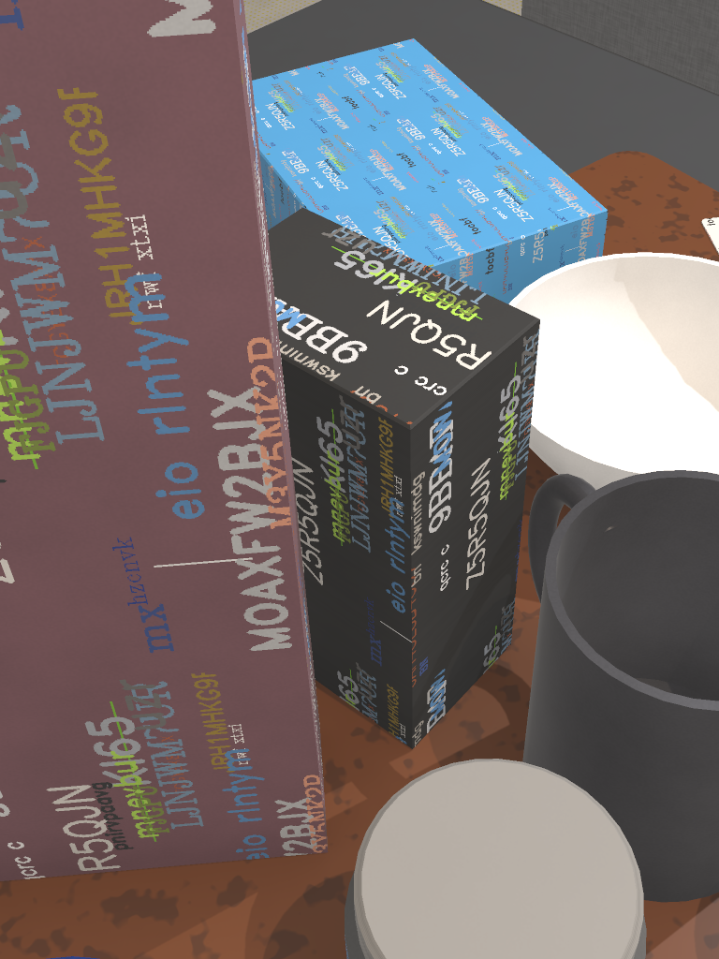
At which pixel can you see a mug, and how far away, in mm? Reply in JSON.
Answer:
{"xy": [653, 633], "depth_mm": 426}

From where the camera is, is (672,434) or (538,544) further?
(672,434)

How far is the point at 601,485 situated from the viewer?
469 millimetres

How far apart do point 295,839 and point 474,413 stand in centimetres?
15.5

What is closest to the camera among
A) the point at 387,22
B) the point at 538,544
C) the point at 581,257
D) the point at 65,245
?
the point at 65,245

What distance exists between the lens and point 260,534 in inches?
11.44

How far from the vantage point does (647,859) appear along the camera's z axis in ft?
1.22

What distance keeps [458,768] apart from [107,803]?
122 millimetres

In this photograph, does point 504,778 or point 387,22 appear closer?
point 504,778

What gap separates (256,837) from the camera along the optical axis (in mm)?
394

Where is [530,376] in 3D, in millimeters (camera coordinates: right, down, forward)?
(51, -31, 362)

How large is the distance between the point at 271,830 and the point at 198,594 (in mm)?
121

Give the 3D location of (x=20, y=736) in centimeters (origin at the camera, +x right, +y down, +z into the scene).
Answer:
(-9.5, 7.2, 34.3)

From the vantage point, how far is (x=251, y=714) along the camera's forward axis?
34.4cm

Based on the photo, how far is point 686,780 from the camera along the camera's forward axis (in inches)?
13.29

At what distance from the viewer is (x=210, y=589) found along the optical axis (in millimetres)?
304

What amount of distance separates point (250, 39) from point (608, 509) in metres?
0.56

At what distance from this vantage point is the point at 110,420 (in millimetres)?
261
